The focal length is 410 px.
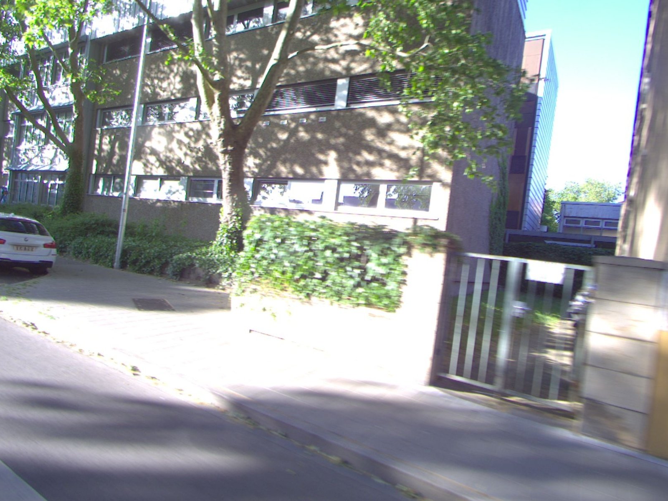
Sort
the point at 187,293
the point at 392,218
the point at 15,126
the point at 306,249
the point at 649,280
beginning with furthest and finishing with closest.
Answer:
the point at 15,126 → the point at 392,218 → the point at 187,293 → the point at 306,249 → the point at 649,280

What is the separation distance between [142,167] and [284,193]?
8.15m

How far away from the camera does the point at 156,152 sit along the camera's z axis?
2162cm

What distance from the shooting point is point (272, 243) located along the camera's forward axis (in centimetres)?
601

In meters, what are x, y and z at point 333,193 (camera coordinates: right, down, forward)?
(-0.01, -2.07, 15.74)

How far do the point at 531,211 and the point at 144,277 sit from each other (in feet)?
87.6

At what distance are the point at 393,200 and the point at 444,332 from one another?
14319 millimetres

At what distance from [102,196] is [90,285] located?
1707 centimetres

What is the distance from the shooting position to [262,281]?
602cm

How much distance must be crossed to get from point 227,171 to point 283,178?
203 inches

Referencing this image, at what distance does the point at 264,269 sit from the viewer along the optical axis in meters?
6.02

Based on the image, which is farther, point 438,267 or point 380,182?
point 380,182

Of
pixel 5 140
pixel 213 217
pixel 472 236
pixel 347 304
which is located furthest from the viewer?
pixel 5 140

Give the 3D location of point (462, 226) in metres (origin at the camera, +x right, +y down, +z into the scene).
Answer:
(4.65, -0.82, 14.82)

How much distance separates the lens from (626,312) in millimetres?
3726

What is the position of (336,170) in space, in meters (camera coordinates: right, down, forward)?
(0.10, -2.91, 15.61)

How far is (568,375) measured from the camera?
6.14 metres

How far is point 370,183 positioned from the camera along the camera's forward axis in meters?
15.0

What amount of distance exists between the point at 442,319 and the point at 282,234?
99.6 inches

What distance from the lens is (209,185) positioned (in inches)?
843

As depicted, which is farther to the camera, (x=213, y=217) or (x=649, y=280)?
(x=213, y=217)

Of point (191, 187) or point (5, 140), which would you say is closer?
point (191, 187)

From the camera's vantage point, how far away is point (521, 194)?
2864cm
